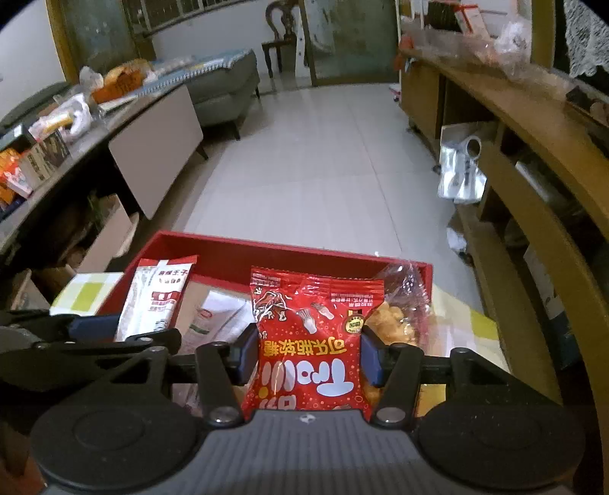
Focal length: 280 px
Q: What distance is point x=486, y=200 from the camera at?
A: About 46.8 cm.
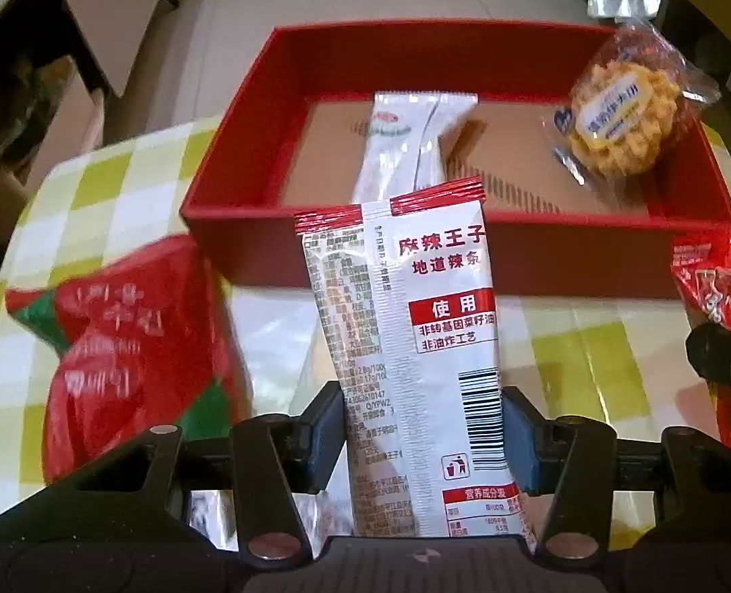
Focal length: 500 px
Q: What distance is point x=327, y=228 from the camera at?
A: About 15.0 cm.
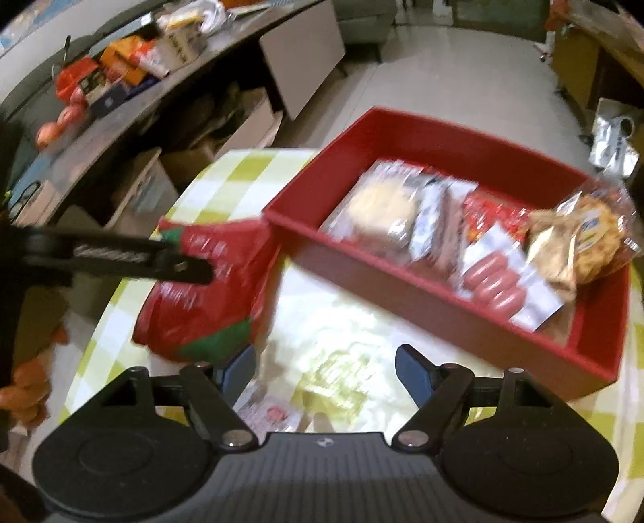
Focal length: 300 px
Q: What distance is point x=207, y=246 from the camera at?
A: About 24.1 cm.
